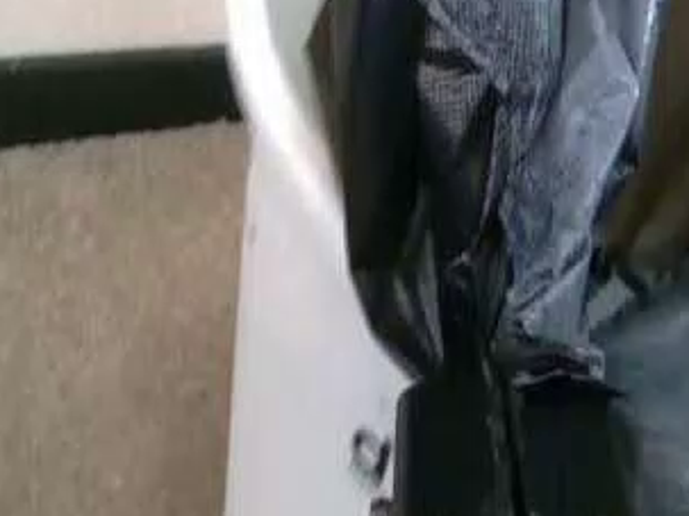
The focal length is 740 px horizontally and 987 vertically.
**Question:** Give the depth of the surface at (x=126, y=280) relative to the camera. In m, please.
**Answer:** Close to 0.492 metres.

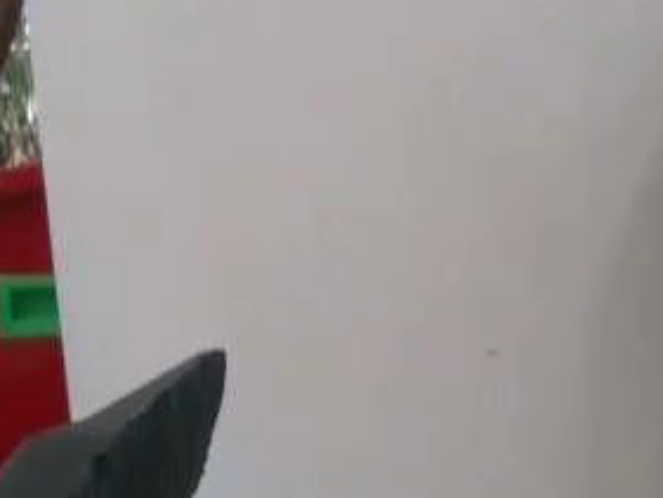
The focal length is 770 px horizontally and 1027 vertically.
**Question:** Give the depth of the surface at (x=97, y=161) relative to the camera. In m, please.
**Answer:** Close to 0.494 metres.

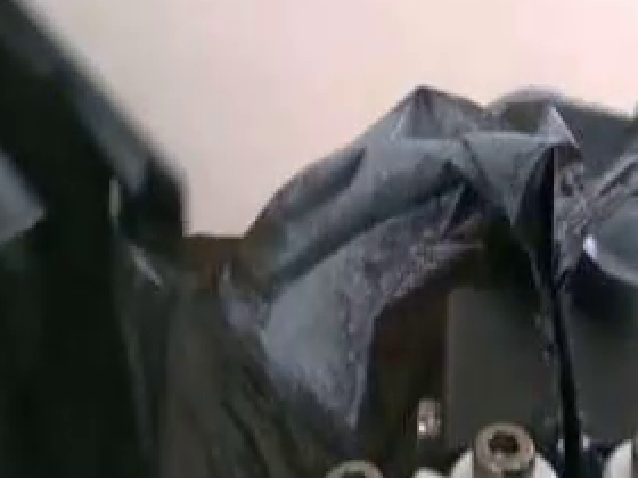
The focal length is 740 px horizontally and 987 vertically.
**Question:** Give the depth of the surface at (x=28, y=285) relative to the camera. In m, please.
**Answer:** Close to 0.373 metres.

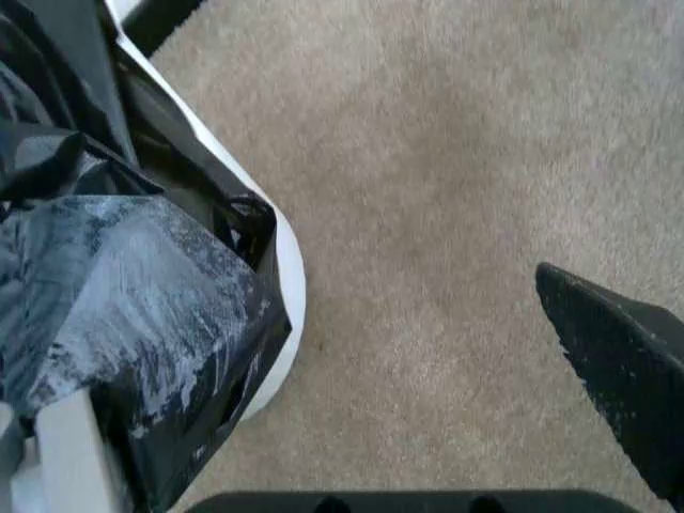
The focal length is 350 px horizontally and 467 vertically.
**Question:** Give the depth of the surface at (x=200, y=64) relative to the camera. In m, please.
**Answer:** Close to 0.496 metres.

